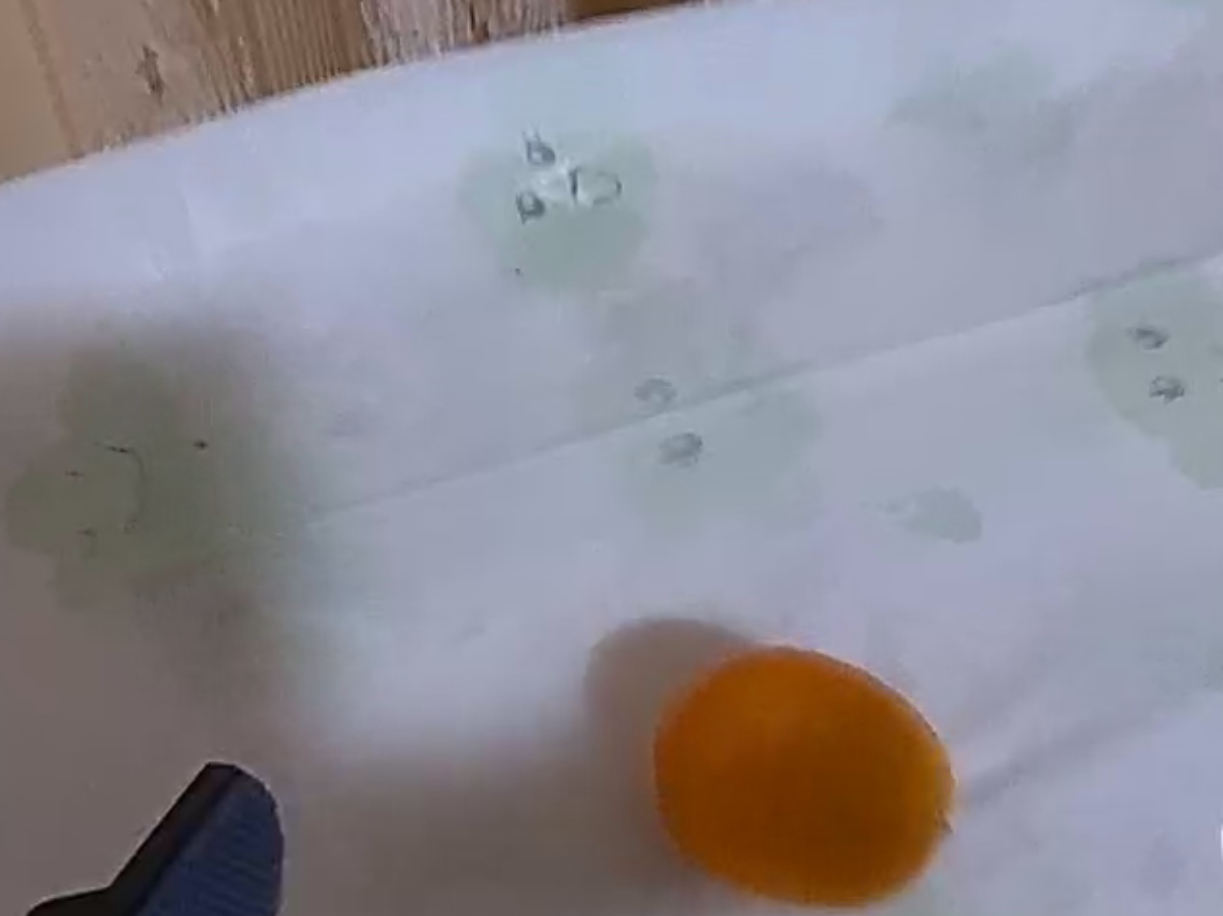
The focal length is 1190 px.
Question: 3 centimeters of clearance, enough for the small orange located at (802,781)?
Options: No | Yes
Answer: No

